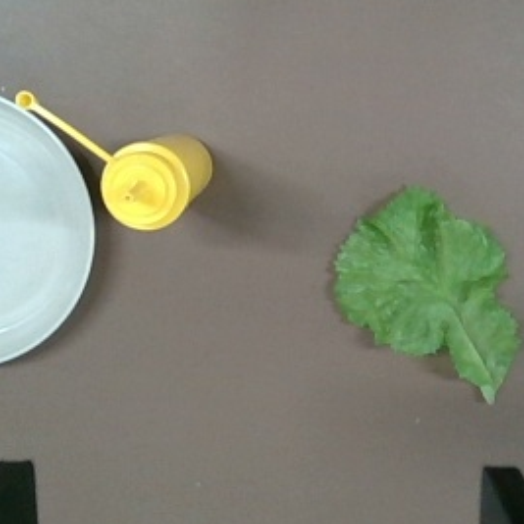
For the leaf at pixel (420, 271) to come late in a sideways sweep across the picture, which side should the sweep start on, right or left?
left
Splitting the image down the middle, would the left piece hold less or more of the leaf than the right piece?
less
